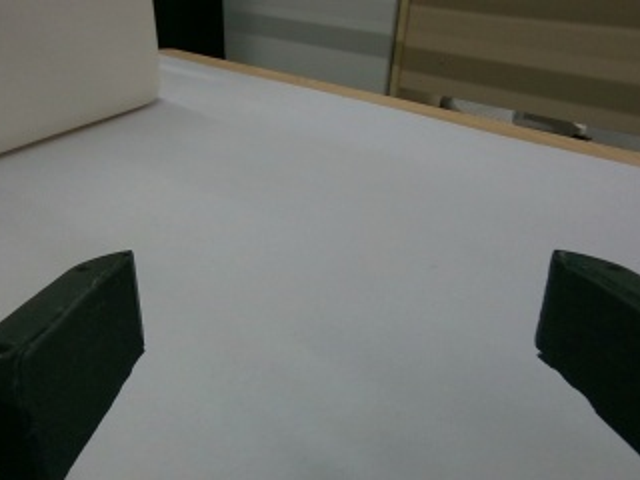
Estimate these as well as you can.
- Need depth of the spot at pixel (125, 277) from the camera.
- 8.4 centimetres
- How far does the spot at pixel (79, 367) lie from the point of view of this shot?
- 6.9 centimetres
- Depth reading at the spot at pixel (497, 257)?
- 25.4 centimetres
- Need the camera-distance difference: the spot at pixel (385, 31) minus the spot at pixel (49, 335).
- 136.6 centimetres
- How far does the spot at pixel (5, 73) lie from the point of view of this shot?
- 30.6 centimetres
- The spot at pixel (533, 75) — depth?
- 129.6 centimetres
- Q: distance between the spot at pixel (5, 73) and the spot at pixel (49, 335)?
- 34.0 centimetres
